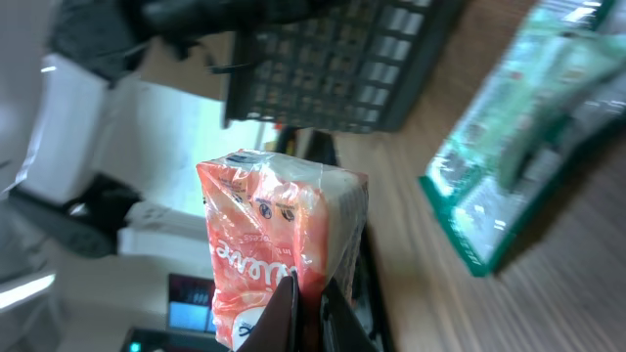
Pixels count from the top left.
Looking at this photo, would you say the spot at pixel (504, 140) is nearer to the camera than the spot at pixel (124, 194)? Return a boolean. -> True
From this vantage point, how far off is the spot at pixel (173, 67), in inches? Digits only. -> 34.5
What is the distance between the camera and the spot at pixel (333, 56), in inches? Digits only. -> 17.2
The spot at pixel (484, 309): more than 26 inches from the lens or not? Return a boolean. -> False
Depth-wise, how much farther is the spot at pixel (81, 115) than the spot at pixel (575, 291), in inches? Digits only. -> 3.4
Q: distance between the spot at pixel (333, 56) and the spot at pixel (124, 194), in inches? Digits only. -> 13.3
